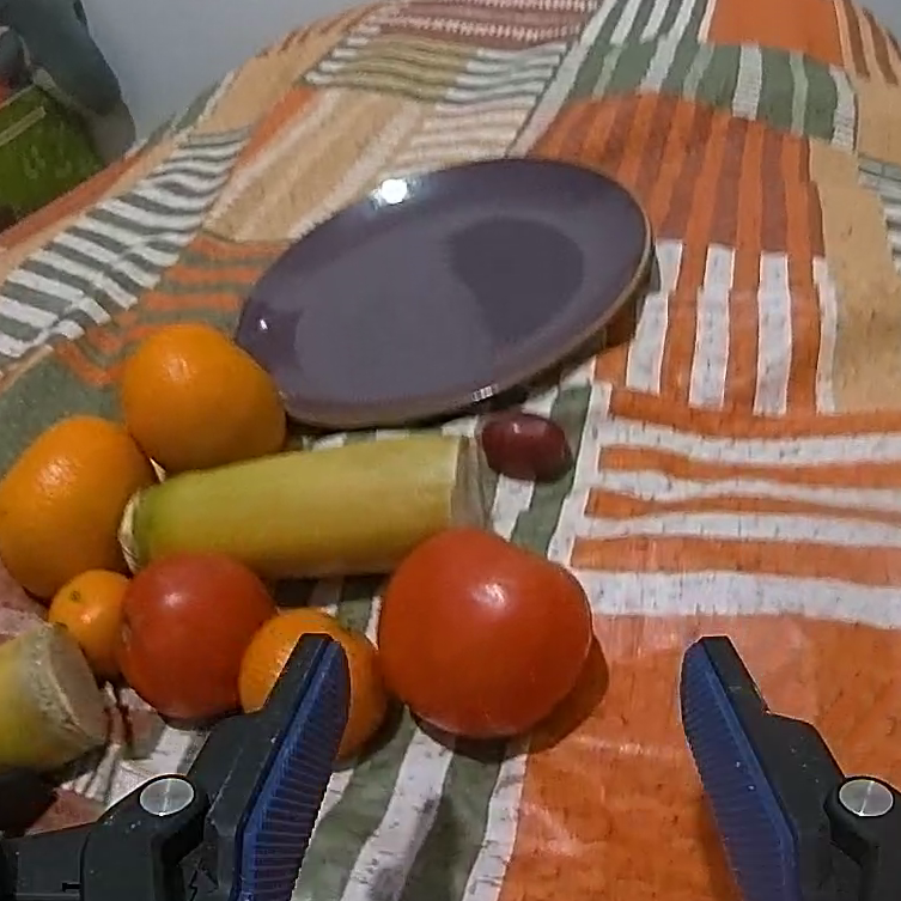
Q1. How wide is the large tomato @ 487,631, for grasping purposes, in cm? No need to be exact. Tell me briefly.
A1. Around 5 cm across.

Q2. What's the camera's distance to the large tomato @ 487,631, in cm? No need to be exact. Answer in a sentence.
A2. It's 15 cm away.

